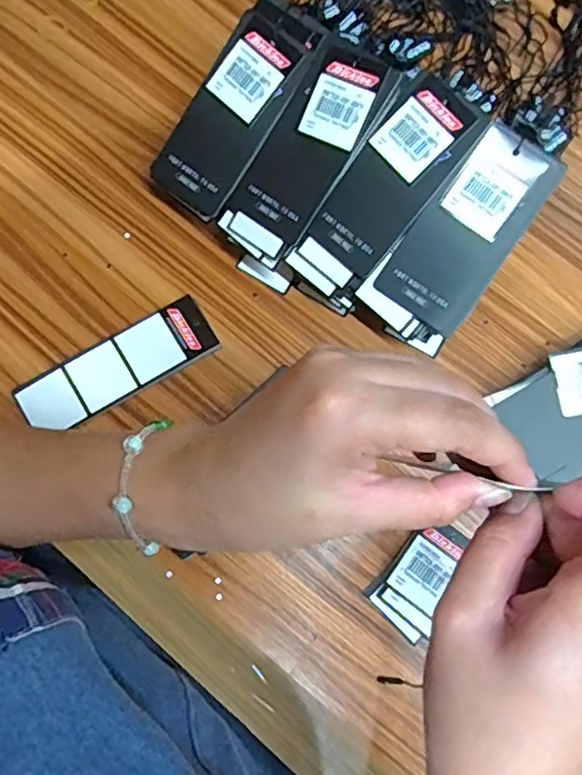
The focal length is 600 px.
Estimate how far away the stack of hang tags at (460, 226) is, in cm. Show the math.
Opposite edges: (537, 147), (388, 333)
Physical size: about 13.7 cm
Size in pixels = sqrt((537 - 388)^2 + (333 - 147)^2) = 238 px
Distance = focal length * physical size / size in pixels = 600 * 13.7 / 238 = 34.5 cm
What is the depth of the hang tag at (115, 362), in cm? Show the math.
Opposite edges: (24, 419), (206, 319)
Physical size: about 12.5 cm
Size in pixels = sqrt((206 - 24)^2 + (419 - 319)^2) = 208 px
Distance = focal length * physical size / size in pixels = 600 * 12.5 / 208 = 36.1 cm
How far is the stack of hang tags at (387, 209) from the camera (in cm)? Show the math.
Opposite edges: (453, 92), (305, 293)
Physical size: about 14.5 cm
Size in pixels = sqrt((453 - 305)^2 + (293 - 92)^2) = 250 px
Distance = focal length * physical size / size in pixels = 600 * 14.5 / 250 = 34.8 cm
